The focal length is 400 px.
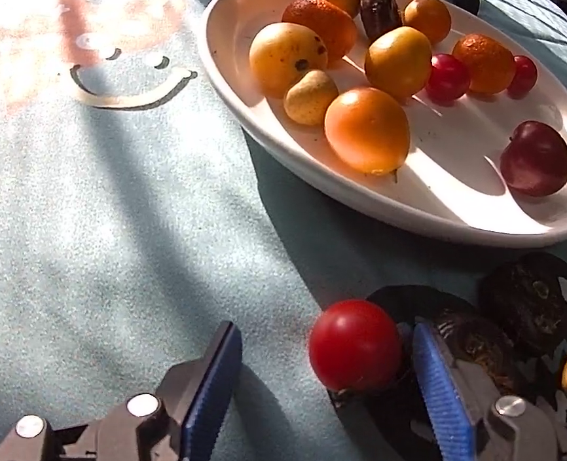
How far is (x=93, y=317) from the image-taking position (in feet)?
0.405

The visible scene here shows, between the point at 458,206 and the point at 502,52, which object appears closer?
the point at 458,206

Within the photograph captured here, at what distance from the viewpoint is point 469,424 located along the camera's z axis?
0.227ft

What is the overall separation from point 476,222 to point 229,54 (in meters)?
0.149

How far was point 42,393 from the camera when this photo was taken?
0.106 meters

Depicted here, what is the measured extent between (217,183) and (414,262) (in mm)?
88

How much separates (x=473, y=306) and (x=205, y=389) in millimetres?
118

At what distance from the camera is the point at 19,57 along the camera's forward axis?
18.4cm

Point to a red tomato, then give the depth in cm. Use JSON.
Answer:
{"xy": [356, 344], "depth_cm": 11.4}

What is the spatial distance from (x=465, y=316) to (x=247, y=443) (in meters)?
0.084

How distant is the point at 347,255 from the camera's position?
0.156 metres

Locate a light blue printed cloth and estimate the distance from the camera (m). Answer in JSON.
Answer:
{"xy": [33, 216], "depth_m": 0.138}

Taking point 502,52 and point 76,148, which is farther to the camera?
point 502,52

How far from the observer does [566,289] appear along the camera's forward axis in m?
0.165

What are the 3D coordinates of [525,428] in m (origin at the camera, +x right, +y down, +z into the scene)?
(0.047, 0.040, 0.063)

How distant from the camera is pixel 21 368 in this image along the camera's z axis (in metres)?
0.108

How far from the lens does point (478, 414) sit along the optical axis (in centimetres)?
7.2

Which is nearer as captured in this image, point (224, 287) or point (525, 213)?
point (224, 287)

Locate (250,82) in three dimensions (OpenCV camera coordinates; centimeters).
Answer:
(-1.8, -7.5, 19.6)
